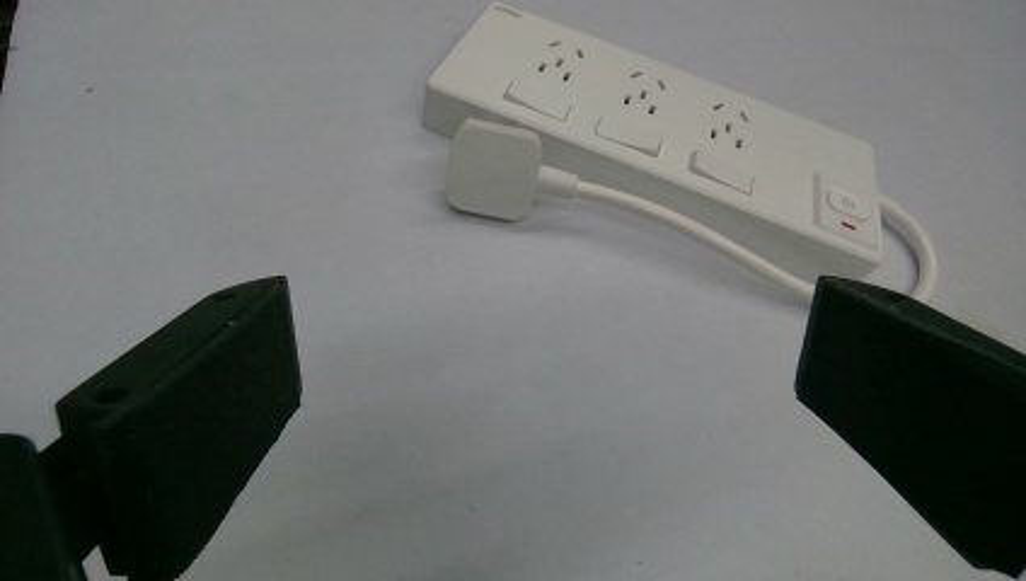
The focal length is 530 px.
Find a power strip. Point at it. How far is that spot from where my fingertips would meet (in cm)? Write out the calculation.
Where the fingertips would meet: at (558, 325), depth ~ 11.4 cm
Power strip: at (656, 134), depth ~ 23.9 cm
Ahead = object depth - fingertip depth = 23.9 - 11.4 = 12.5 cm
Right of the fingertips ~ 5.6 cm
Down from the fingertips ~ -7.9 cm
Distance = sqrt(ahead**2 + right**2 + down**2) = sqrt(12.5**2 + 5.6**2 + (-7.9)**2) = 15.8 cm
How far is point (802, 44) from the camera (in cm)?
36.7
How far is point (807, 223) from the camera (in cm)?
22.5
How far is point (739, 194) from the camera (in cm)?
22.8
